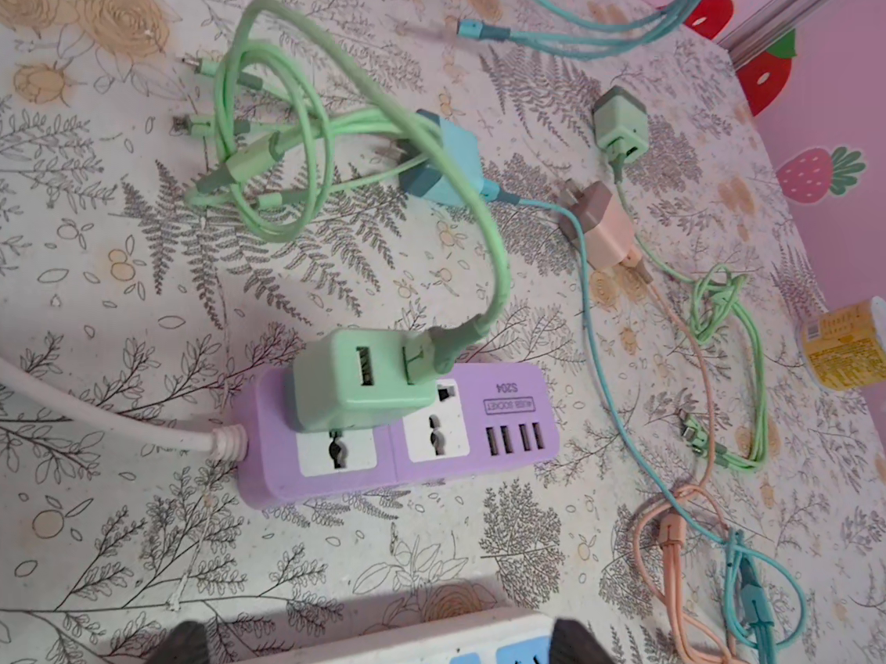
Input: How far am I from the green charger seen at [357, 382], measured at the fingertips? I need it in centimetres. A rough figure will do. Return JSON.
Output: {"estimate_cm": 9}
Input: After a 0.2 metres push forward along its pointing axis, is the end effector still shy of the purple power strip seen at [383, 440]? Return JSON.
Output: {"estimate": false}
